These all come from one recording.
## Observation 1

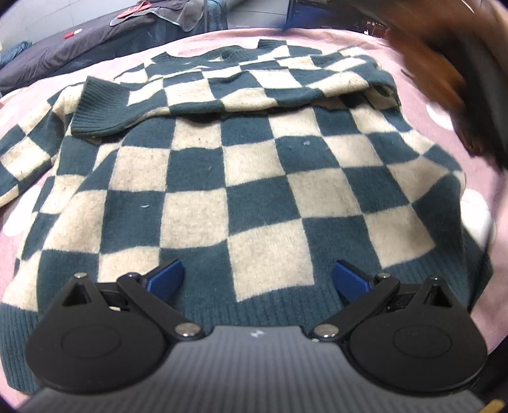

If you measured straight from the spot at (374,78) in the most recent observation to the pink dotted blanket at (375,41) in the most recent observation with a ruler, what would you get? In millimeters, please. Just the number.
267
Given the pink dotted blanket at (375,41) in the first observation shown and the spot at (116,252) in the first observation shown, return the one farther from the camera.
pink dotted blanket at (375,41) in the first observation shown
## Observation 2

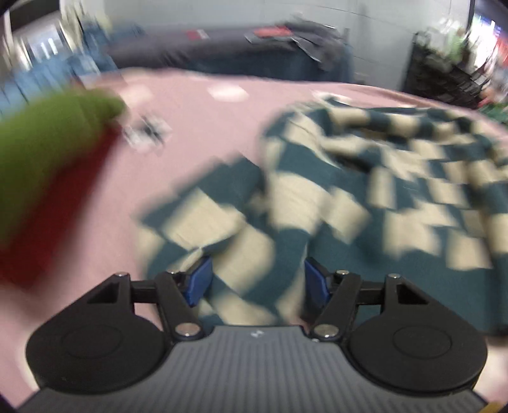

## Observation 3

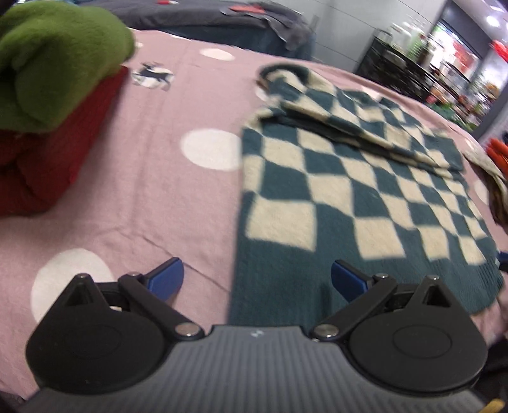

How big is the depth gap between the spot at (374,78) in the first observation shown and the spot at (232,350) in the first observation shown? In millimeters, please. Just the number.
172
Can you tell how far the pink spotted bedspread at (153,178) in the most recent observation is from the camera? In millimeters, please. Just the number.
183
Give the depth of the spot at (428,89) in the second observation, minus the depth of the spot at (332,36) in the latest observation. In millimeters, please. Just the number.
-410
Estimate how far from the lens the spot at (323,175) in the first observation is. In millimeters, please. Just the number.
185
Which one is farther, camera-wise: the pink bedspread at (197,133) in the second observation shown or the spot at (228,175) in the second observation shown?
pink bedspread at (197,133) in the second observation shown
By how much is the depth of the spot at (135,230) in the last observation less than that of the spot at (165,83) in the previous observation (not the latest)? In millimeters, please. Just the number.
296
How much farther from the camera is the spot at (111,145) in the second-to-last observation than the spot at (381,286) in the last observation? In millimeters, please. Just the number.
182
